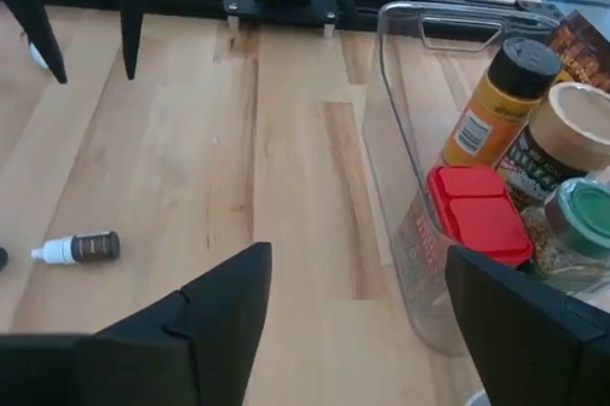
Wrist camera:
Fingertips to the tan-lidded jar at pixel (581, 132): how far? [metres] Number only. 0.189
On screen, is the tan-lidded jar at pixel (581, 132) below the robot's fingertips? no
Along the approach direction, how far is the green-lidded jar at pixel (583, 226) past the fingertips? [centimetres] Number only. 7.7
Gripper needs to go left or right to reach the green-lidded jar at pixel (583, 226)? right
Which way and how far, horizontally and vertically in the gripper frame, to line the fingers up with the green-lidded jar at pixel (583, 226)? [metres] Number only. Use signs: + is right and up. 0.114, -0.027
